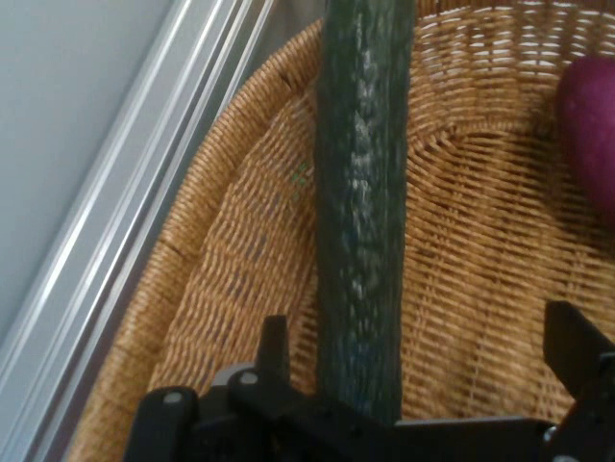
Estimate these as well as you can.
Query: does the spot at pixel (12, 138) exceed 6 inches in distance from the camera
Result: yes
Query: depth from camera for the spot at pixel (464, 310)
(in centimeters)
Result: 26.4 centimeters
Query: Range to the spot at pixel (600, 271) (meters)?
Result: 0.254 meters
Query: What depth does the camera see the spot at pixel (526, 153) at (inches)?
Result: 11.2 inches
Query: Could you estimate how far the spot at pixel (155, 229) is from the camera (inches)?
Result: 13.7 inches
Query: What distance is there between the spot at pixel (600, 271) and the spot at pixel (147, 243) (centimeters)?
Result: 24.0 centimeters
